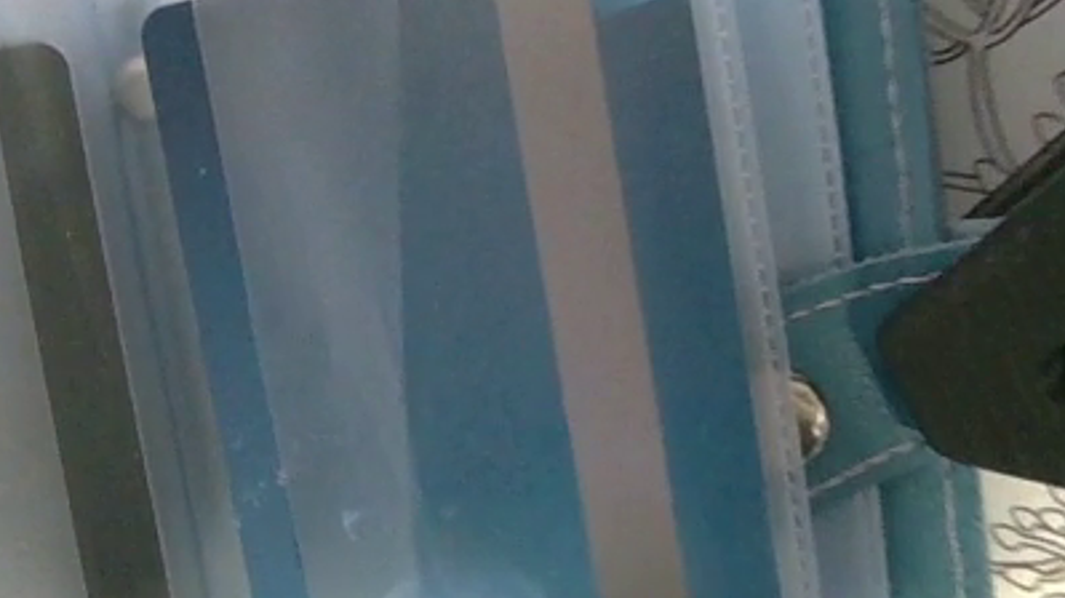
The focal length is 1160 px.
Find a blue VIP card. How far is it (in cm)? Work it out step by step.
Pixel: (433, 105)
Edge pixels: (220, 435), (746, 345)
Apparent span = √((746 − 220)² + (435 − 345)²) = 534 px
Physical span ≈ 5.3 cm
Depth = focal length × physical span / apparent span = 1160 × 5.3 / 534 = 11.5 cm
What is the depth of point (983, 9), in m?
0.114
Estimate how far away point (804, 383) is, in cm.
10.9
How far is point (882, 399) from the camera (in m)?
0.109
